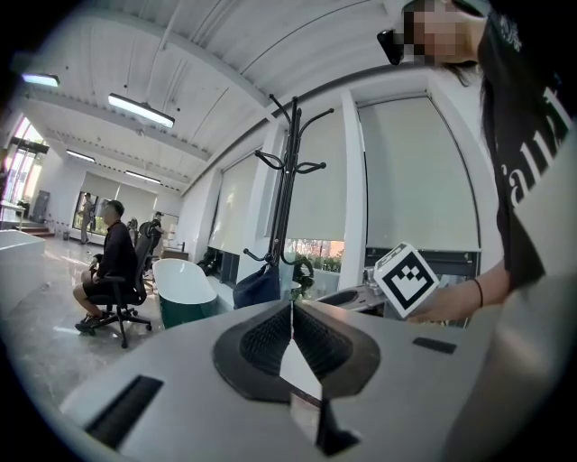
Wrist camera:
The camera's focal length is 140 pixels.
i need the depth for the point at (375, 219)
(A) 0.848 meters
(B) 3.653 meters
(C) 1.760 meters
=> (A) 0.848 meters
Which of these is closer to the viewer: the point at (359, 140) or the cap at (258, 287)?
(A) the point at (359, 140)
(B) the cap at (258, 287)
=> (B) the cap at (258, 287)
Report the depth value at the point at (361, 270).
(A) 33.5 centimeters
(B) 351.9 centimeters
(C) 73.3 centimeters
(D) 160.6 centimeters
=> (C) 73.3 centimeters
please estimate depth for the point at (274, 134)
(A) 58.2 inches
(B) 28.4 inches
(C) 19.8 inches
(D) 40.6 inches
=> (A) 58.2 inches
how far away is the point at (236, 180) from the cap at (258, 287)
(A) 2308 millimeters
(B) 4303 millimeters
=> (A) 2308 millimeters
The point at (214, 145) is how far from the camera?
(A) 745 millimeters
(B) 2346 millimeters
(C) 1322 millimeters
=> (B) 2346 millimeters
